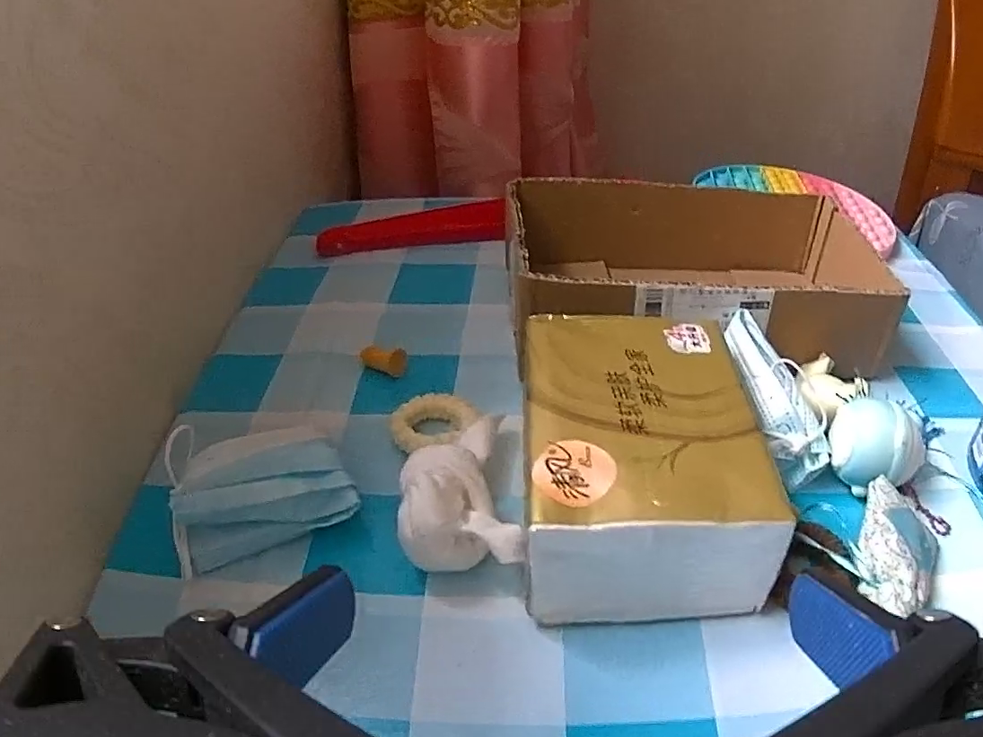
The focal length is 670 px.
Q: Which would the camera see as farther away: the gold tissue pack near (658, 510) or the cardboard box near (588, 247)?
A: The cardboard box
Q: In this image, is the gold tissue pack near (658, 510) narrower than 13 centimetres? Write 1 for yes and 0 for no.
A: 1
